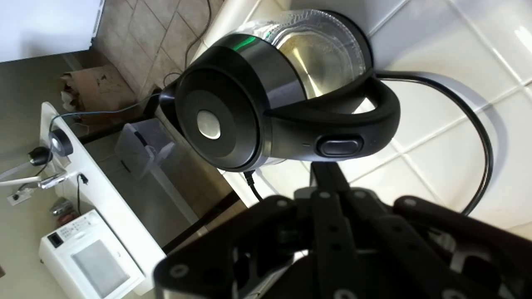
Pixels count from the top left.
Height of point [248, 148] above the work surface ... 24.1 centimetres.
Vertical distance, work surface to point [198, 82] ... 24.4 centimetres.
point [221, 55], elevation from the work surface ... 22.4 centimetres.
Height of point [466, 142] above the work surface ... 0.0 centimetres.
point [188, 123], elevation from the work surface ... 24.8 centimetres.
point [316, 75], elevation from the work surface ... 6.2 centimetres.
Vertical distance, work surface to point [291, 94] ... 20.2 centimetres.
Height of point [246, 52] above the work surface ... 21.2 centimetres.
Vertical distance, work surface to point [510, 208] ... 0.0 centimetres.
